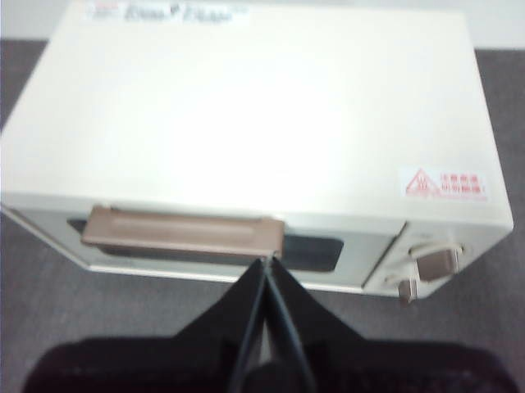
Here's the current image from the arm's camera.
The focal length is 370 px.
Operator: Quick check: width of the handle in metres?
Robot: 0.024 m
Operator: Estimate the actual length of the handle. I need it in metres.
Robot: 0.132 m
Operator: Looking at this photo, what's the depth of the handle in metres?
Robot: 0.246 m
